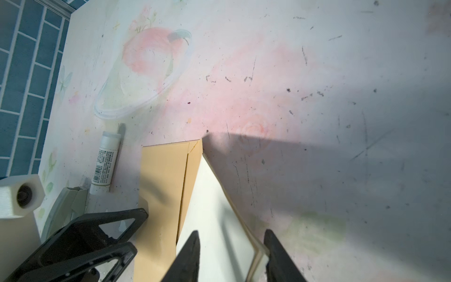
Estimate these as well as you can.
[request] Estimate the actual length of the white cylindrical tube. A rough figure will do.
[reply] 0.09m
